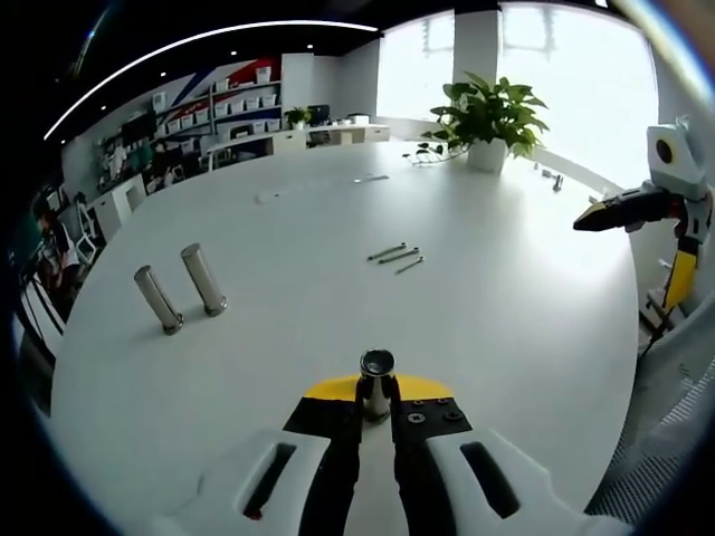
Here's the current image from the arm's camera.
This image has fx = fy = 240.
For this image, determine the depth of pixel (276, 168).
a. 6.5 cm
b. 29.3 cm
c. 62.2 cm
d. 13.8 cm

c

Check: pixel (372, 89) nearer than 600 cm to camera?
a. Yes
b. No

a

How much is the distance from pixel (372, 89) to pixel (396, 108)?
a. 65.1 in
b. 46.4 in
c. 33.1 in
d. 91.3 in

c

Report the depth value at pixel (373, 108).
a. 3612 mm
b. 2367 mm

a

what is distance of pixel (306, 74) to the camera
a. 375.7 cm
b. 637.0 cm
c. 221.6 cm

a

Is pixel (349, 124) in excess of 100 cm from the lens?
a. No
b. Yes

b

